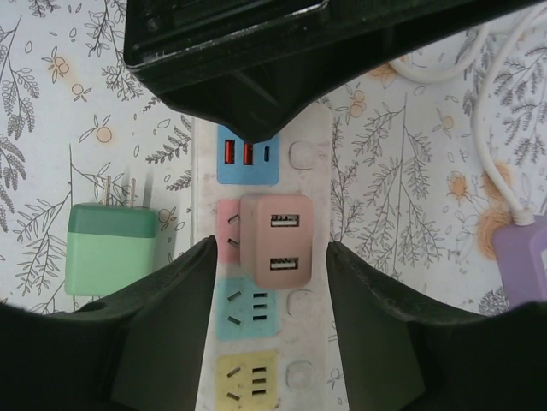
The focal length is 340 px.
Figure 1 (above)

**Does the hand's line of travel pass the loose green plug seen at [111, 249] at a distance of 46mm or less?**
no

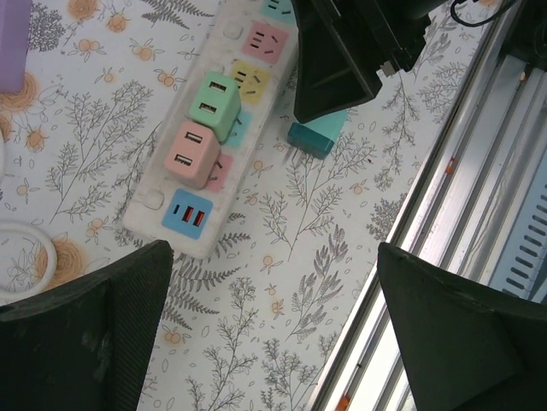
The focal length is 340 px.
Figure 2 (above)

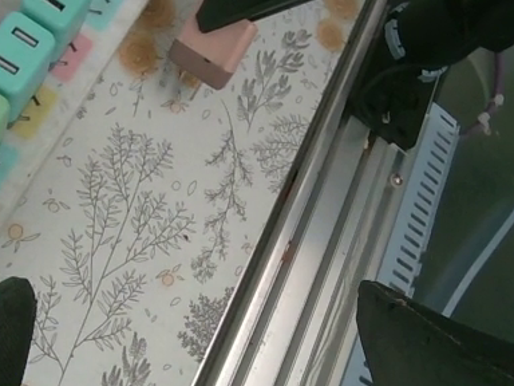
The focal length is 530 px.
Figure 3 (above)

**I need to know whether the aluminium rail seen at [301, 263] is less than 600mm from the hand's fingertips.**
yes

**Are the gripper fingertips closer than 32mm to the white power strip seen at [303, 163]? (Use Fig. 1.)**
no

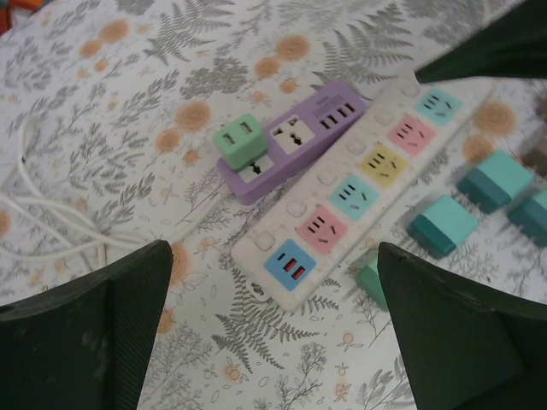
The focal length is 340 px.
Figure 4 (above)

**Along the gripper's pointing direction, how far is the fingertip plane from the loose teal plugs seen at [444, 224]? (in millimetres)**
94mm

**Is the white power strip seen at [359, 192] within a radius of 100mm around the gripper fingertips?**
no

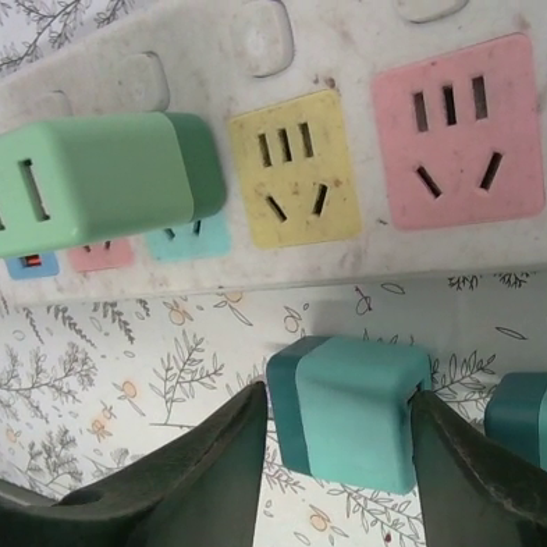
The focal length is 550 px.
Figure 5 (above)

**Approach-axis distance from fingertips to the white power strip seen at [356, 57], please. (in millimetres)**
38mm

